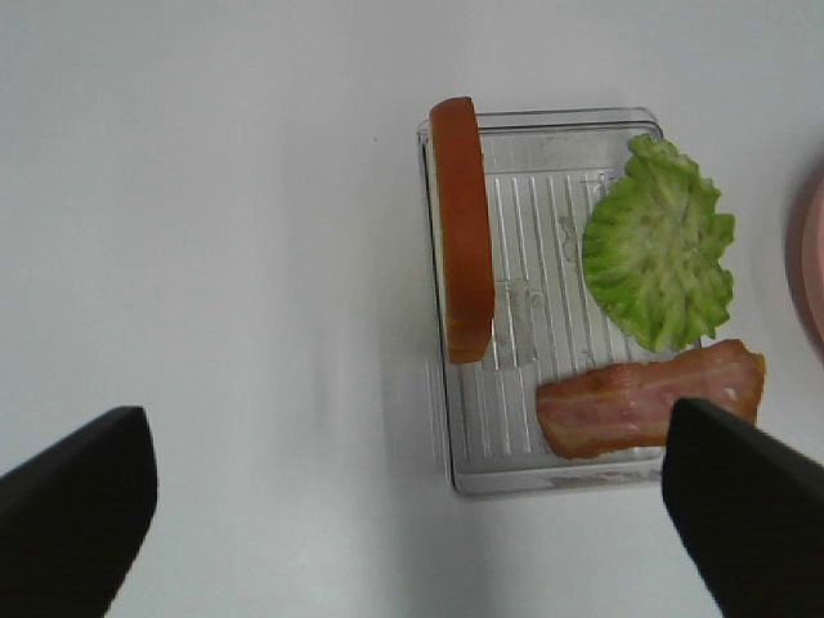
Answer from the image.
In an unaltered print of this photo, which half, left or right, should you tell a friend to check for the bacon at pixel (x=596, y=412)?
Right

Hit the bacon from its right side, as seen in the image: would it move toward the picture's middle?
Yes

